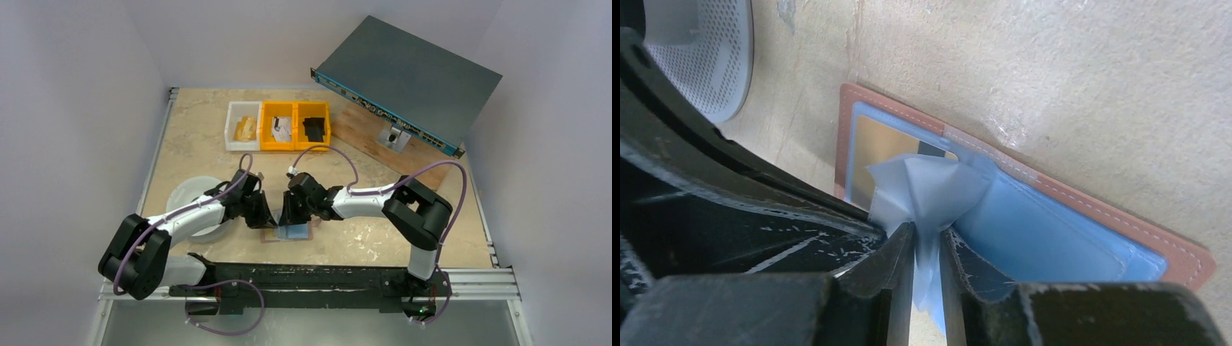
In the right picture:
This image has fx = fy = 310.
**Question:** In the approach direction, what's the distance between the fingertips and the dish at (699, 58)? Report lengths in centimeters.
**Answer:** 13.9 centimeters.

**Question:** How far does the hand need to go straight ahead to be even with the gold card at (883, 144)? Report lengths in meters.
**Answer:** 0.038 meters.

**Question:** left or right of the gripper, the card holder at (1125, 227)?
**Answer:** Right.

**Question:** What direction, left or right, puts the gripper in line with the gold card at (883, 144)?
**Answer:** Left.

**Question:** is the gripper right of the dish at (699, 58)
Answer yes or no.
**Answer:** Yes.

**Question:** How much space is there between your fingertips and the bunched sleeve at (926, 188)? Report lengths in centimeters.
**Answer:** 2.8 centimeters.

